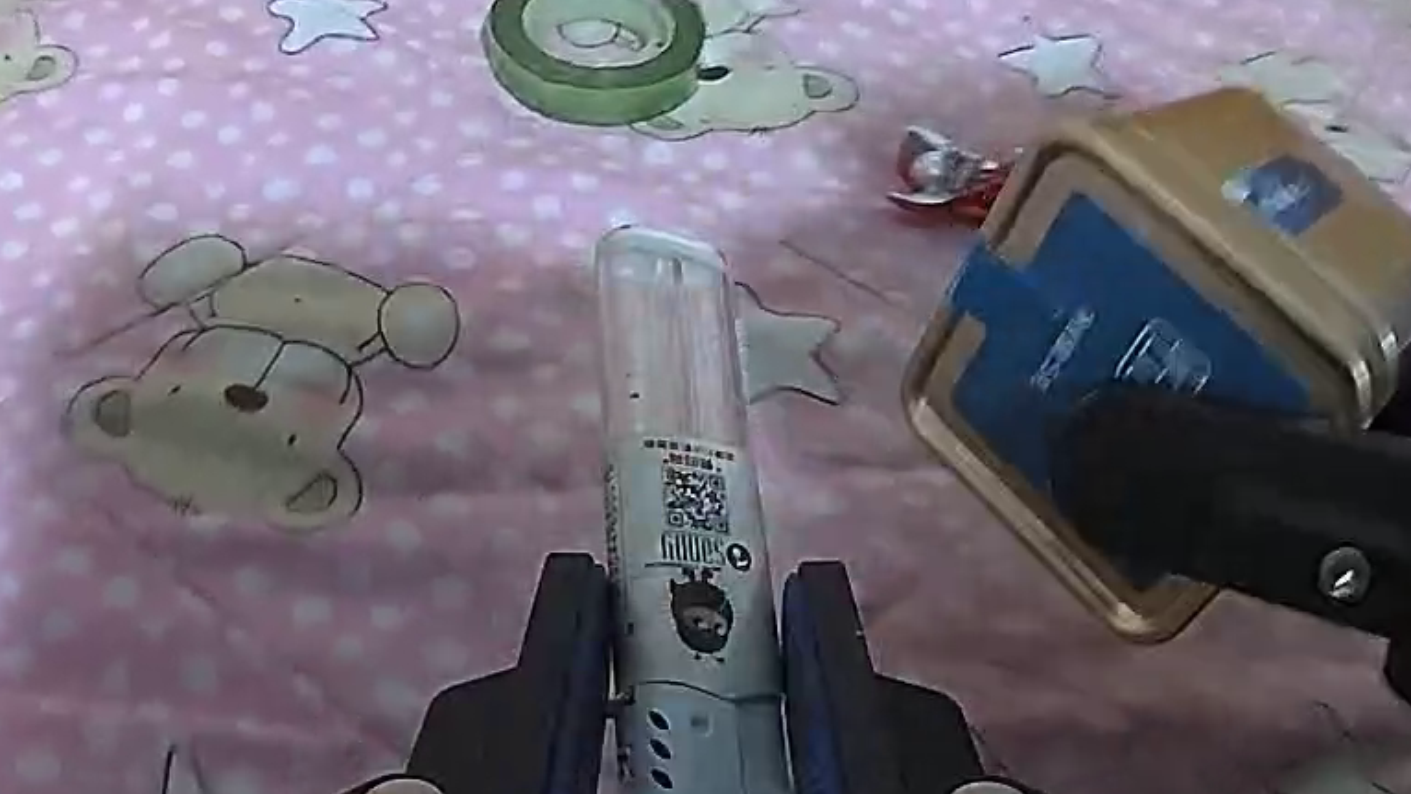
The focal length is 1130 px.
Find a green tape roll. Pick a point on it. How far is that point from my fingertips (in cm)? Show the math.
Where the fingertips would meet: pixel (687, 592), depth ≈ 13.1 cm
Green tape roll: pixel (583, 43), depth ≈ 24.3 cm
Ahead = object depth - fingertip depth = 24.3 - 13.1 = 11.2 cm
Right of the fingertips ≈ -2.3 cm
Down from the fingertips ≈ -9.0 cm
Total distance = sqrt(ahead^2 + right^2 + down^2) = sqrt(11.2^2 + (-2.3)^2 + (-9.0)^2) = 14.6 cm
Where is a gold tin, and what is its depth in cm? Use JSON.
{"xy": [1198, 242], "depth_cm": 10.7}
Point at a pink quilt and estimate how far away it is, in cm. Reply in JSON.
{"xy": [234, 433], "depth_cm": 17.4}
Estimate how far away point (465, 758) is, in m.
0.089
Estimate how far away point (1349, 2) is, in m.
0.334
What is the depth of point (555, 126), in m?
0.236
